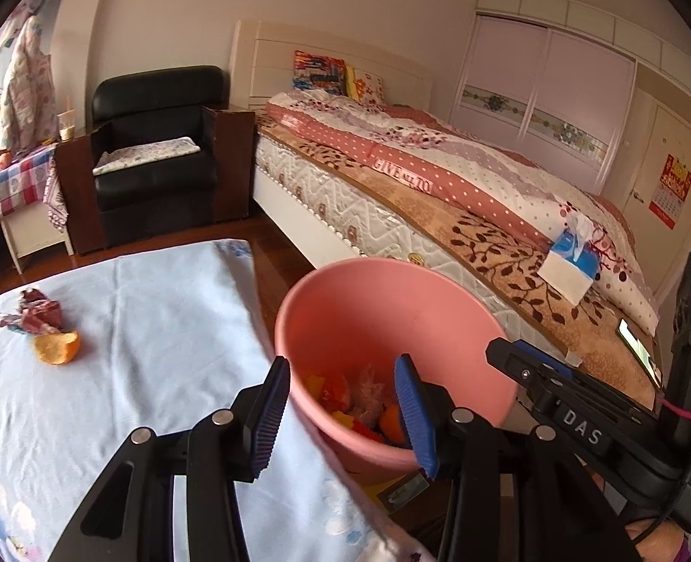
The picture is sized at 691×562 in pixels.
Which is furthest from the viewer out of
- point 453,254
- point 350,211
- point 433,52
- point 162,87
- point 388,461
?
point 433,52

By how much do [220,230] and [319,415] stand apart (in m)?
1.258

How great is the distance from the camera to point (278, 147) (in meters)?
1.031

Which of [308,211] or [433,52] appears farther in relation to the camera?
[433,52]

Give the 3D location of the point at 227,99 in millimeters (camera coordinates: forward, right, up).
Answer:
(1398, -714, 1110)

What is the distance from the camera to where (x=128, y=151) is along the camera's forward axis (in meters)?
0.948

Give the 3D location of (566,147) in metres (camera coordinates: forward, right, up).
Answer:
(1.779, 1.940, 1.192)

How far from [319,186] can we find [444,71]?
8.069ft

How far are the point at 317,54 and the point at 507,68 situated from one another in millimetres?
1909

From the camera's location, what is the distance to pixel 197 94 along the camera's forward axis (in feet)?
3.991

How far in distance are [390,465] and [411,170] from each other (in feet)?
2.009

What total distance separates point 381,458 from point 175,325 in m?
0.215

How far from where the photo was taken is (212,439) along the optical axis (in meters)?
0.063

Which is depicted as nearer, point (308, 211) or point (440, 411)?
point (440, 411)

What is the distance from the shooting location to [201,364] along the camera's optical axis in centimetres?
21.6

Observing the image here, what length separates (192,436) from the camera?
0.207 feet

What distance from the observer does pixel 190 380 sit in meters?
0.201

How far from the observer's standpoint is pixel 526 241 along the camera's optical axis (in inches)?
20.06

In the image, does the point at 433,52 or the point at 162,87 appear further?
the point at 433,52

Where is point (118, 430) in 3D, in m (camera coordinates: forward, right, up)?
(0.146, -0.174, -0.113)

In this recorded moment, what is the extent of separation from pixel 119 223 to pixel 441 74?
9.491ft

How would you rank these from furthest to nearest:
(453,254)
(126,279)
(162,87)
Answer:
1. (162,87)
2. (453,254)
3. (126,279)

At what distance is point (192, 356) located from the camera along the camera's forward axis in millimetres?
219
